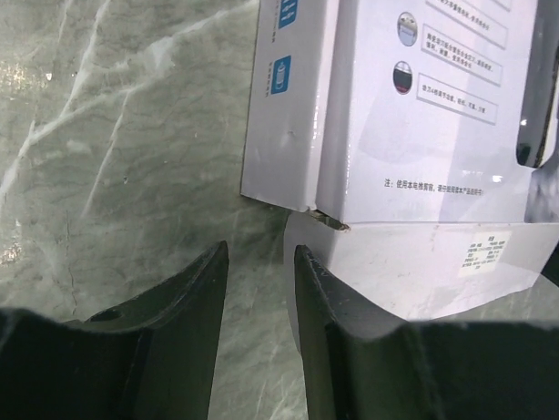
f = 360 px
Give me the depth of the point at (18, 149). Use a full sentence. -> The distance from the camera to the point at (18, 149) is 14.0 centimetres.
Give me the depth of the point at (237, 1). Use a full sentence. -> The distance from the camera to the point at (237, 1) is 17.8 centimetres.
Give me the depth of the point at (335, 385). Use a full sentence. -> The distance from the camera to the point at (335, 385) is 5.8 centimetres.
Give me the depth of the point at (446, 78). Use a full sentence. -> The distance from the camera to the point at (446, 78) is 16.5 centimetres.
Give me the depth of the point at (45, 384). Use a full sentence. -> The distance from the camera to the point at (45, 384) is 3.9 centimetres.
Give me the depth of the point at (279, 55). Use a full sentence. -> The distance from the camera to the point at (279, 55) is 16.3 centimetres.
